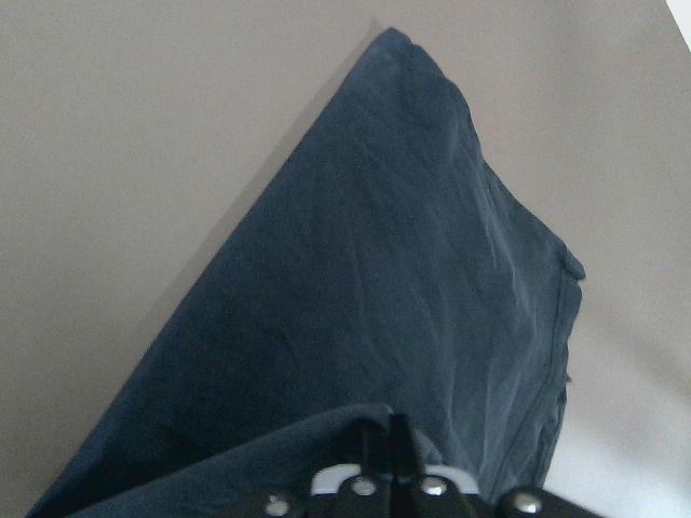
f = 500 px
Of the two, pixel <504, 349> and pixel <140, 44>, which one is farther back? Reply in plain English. Pixel <504, 349> sits farther back.
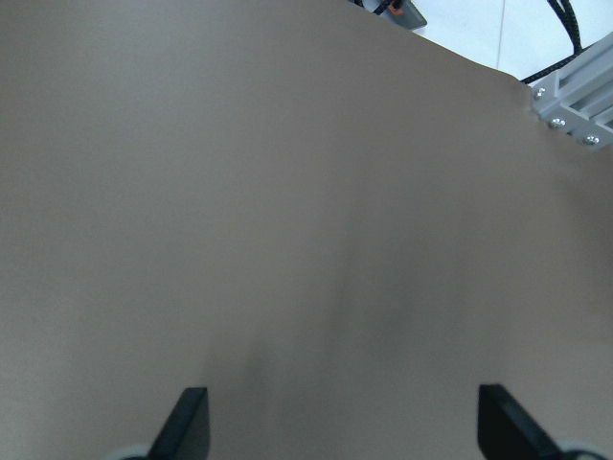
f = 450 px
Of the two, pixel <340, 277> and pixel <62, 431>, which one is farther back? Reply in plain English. Pixel <340, 277> sits farther back.
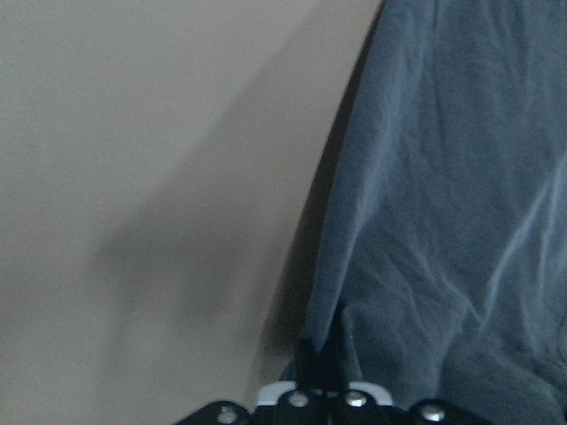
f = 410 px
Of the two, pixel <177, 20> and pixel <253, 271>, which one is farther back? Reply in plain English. Pixel <253, 271> sits farther back.
